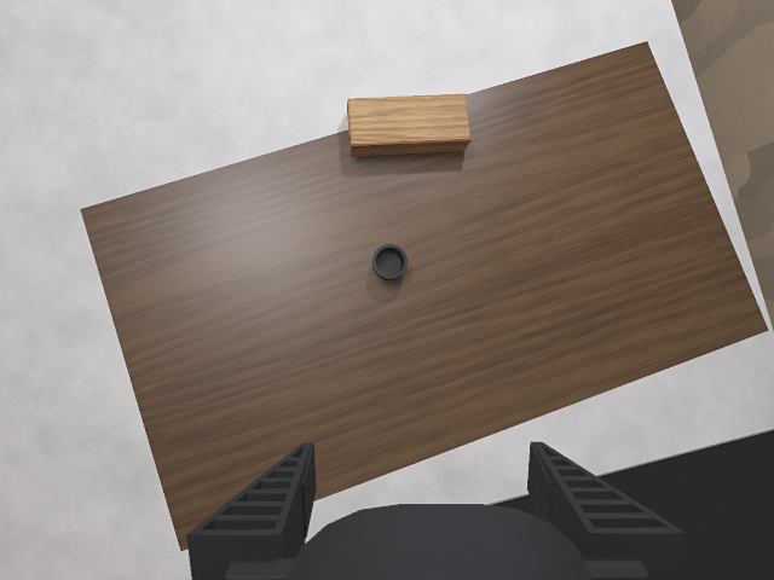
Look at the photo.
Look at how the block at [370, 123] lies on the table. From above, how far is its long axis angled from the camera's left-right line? ~5 degrees.
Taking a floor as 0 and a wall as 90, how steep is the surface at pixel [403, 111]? ~0 degrees.
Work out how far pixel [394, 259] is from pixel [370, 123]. ~0.123m.
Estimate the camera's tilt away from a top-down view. ~9 degrees.
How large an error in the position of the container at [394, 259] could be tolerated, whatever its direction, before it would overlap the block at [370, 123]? ~0.090m.
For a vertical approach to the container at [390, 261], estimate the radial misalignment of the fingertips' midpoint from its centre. ~0.126m.
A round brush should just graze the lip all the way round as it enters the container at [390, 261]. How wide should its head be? ~0.025m.
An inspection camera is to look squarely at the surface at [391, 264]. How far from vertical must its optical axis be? ~0 degrees.
